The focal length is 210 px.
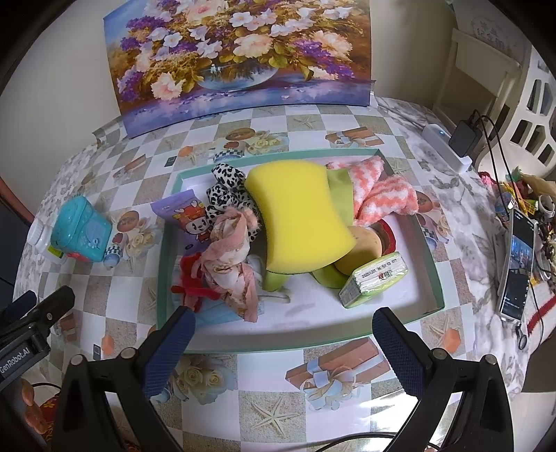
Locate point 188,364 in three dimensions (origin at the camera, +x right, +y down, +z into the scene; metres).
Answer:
(-0.098, 0.126, 0.185)

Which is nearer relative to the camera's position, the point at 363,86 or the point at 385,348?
the point at 385,348

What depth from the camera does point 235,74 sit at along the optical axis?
32.3cm

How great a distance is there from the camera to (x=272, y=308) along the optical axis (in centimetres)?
20.7

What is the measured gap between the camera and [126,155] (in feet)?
1.197

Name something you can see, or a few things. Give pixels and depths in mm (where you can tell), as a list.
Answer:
- shallow teal-rimmed tray (431,271): 189 mm
- pink floral scrunchie (231,257): 160 mm
- phone (518,264)
- teal plastic toy box (81,232)
- green tissue pack (374,279): 149 mm
- yellow sponge (299,215): 166 mm

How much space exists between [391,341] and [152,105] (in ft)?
1.863

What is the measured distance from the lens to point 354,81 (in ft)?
1.080

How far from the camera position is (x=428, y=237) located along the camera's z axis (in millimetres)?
230

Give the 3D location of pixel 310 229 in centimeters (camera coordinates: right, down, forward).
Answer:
(2.2, -1.2, 16.4)

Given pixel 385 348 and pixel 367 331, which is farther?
pixel 367 331

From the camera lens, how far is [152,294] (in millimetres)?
222

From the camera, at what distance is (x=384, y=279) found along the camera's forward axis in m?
0.149

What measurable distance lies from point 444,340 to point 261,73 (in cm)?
52.6

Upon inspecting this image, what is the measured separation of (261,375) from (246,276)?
4.03 inches

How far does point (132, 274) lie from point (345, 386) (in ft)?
0.945

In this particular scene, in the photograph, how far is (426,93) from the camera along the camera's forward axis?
374 millimetres

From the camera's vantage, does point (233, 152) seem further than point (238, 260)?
Yes
